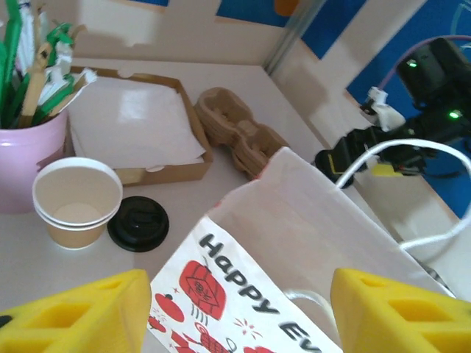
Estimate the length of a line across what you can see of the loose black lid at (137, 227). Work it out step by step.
Physical size ≈ 8.5 cm
Endpoints: (124, 249), (155, 200)
Apparent size = sqrt((155 - 124)^2 + (249 - 200)^2) = 58 px
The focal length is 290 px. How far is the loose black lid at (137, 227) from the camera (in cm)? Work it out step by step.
Distance from the camera = focal length * physical size / apparent size = 290 * 8.5 / 58 = 42.5 cm
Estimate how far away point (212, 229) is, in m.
0.18
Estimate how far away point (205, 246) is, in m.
0.19
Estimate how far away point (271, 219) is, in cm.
30.8
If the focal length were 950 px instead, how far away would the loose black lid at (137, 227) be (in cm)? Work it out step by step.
Distance from the camera = focal length * physical size / apparent size = 950 * 8.5 / 58 = 139.2 cm
